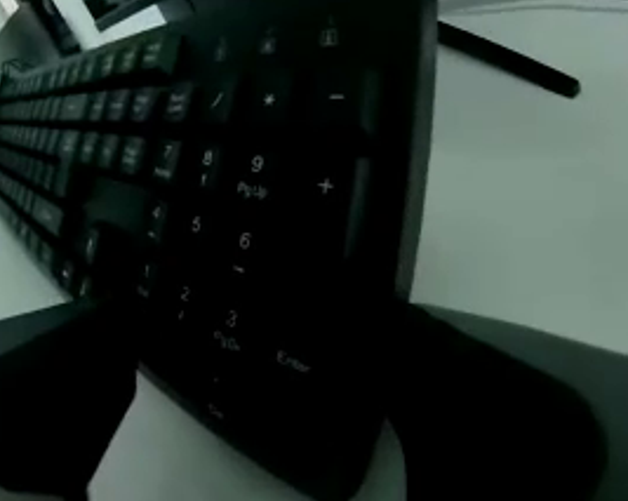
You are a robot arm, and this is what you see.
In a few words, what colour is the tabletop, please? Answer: Pale greyish white, slightly greenish
Depth-wise, the surface at (24, 41) or the spot at (504, 67): which comes first? Answer: the spot at (504, 67)
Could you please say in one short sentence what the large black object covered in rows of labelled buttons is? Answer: It is a computer keyboard with a number pad.
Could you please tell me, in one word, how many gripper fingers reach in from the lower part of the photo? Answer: Two
